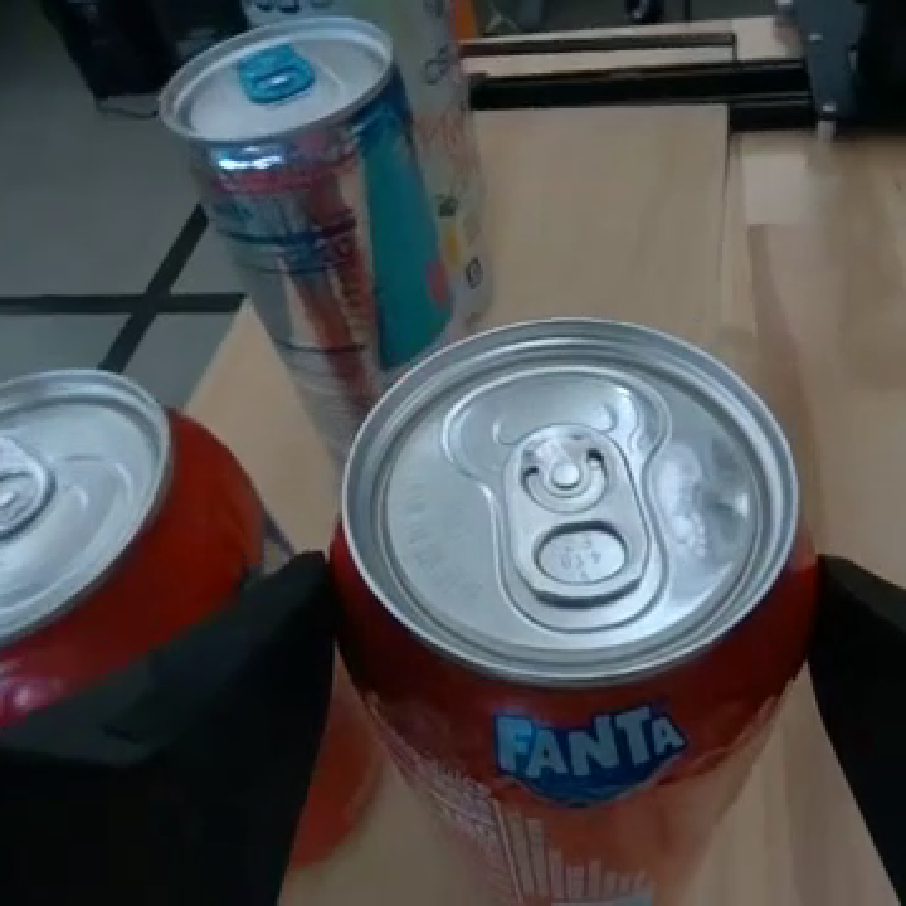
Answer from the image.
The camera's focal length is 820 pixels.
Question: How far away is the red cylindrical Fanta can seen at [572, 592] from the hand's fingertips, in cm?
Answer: 2.4 centimeters

